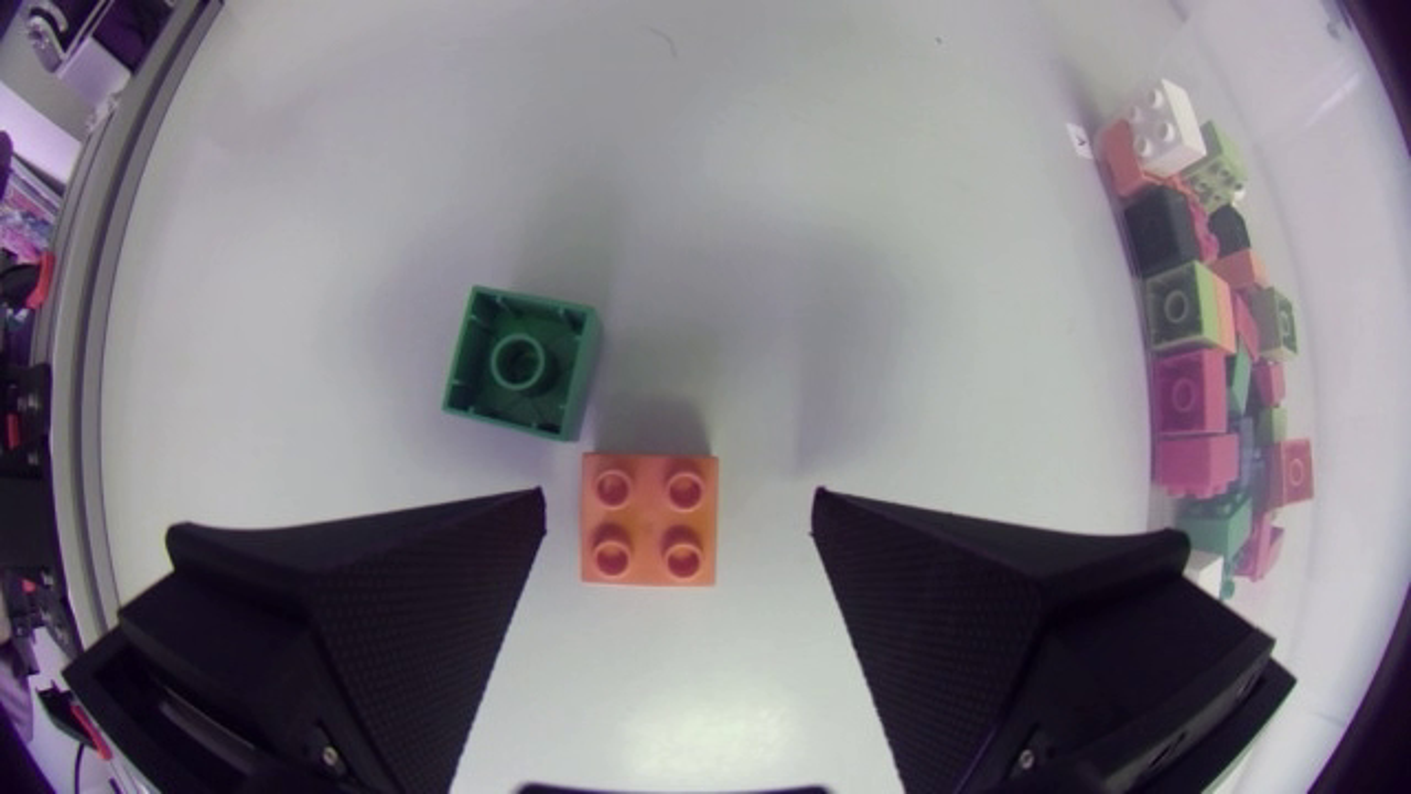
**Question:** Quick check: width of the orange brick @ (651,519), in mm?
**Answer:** 31 mm

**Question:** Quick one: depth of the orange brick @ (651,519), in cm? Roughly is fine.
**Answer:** 11 cm

